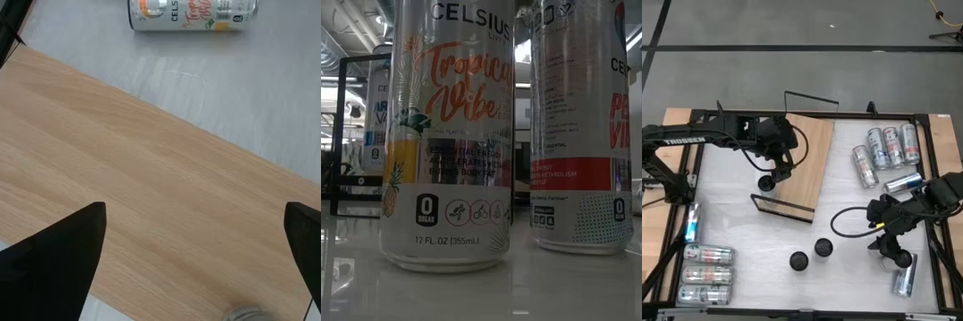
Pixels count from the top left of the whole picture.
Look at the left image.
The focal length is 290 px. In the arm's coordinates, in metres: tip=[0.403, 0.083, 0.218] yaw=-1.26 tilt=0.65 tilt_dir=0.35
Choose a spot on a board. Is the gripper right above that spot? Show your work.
Board: pixel (145, 169)
Where the gripper would land: (183, 236)
Gap right in the image ≈ -0.037 m
Gap up in the image ≈ 0.067 m
Image right, in the arm's axes = (cos(yaw), sin(yaw)) = (cos(-1.26), sin(-1.26)) = (0.306, -0.952)
Image up, in the arm's axes = (-sin(yaw), cos(yaw)) = (0.952, 0.306)
Move = gap right × image right + gap up × image up = -0.037 × (0.306, -0.952) + 0.067 × (0.952, 0.306) = (0.052, 0.056) m
Goal = tip + move = (0.403, 0.083) + (0.052, 0.056) = (0.455, 0.139) m
Distance to move = √(0.052² + 0.056²) = 0.076 m
Lined up (within 0.02 m)? 0.076 ≥ 0.02, so no
